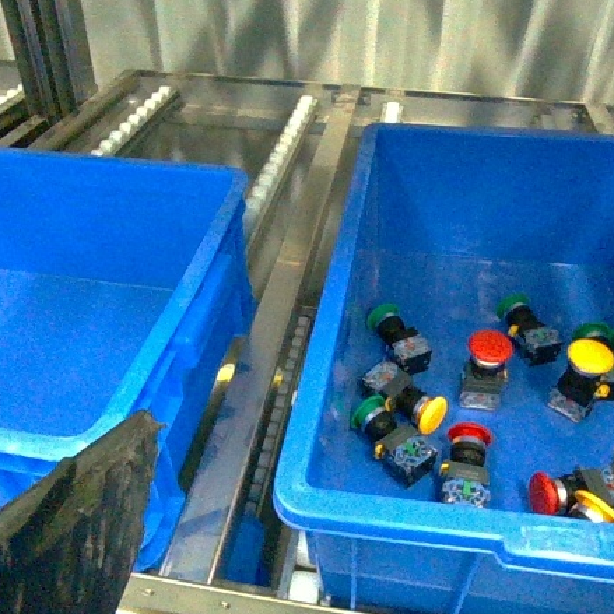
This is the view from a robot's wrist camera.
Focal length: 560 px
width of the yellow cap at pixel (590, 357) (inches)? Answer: around 1.7in
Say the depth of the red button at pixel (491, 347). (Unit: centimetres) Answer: around 53.6cm
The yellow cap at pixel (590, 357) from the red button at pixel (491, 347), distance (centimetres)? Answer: around 9.1cm
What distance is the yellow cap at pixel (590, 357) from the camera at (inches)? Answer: around 20.5in
